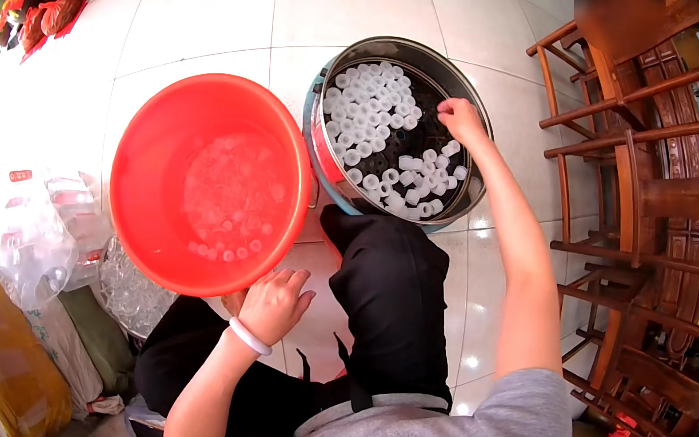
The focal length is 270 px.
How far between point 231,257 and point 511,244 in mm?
505

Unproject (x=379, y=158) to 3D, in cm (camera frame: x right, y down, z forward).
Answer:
(5.0, -9.9, 44.6)

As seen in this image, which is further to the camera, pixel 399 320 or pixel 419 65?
pixel 419 65

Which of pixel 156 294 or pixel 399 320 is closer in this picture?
pixel 399 320

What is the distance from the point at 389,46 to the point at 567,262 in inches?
43.98

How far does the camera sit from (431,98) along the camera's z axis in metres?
0.486

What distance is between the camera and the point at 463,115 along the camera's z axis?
1.220ft

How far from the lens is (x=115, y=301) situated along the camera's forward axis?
0.493 m

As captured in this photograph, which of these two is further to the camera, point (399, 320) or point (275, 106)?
point (275, 106)

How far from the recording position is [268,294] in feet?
0.982

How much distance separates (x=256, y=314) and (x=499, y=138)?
0.880 metres

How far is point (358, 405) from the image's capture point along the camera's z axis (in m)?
0.325

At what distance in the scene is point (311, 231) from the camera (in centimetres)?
73.4

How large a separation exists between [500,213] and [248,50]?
2.599ft

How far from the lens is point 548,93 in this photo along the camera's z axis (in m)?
0.755

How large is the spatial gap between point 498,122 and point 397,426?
91.9 centimetres

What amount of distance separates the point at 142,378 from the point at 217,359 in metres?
0.132

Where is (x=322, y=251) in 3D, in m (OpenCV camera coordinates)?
(-0.074, 0.091, 0.754)

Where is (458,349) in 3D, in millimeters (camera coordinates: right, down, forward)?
(374, 446, 803)

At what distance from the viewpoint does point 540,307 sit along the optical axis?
23.0 centimetres

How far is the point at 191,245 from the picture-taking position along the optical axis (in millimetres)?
514

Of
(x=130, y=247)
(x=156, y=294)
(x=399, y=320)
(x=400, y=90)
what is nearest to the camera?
(x=399, y=320)

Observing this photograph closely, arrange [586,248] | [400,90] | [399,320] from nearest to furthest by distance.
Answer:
[399,320] < [400,90] < [586,248]
